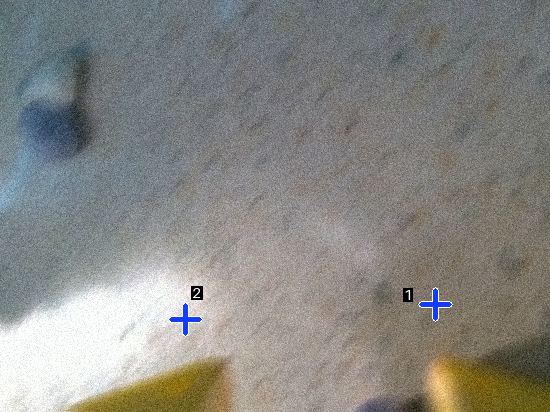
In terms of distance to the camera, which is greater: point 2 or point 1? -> point 2
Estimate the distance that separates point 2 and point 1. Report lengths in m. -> around 0.078 m
